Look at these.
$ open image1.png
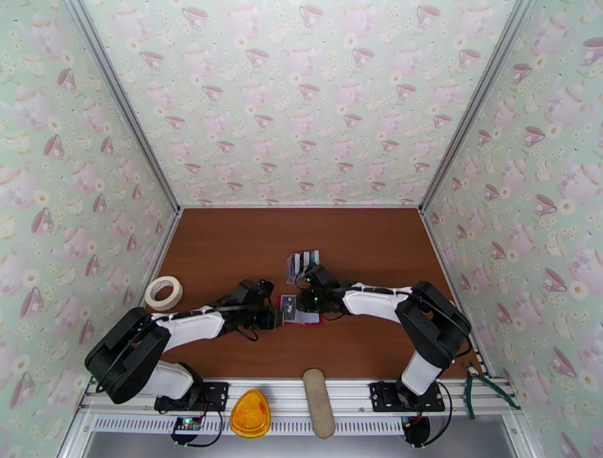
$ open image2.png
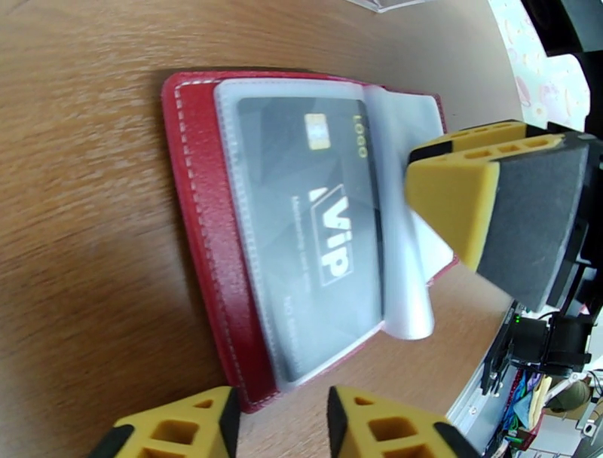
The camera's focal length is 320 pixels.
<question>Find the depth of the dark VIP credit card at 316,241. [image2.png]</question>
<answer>9.6cm</answer>
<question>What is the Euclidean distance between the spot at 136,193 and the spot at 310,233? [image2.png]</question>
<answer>5.1cm</answer>
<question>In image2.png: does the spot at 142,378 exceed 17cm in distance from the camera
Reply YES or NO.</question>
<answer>NO</answer>
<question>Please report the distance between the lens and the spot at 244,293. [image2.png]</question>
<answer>8.4cm</answer>
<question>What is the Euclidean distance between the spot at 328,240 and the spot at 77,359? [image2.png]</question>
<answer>8.2cm</answer>
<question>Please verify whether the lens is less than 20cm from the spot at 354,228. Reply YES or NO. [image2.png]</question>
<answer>YES</answer>
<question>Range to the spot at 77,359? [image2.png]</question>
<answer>6.1cm</answer>
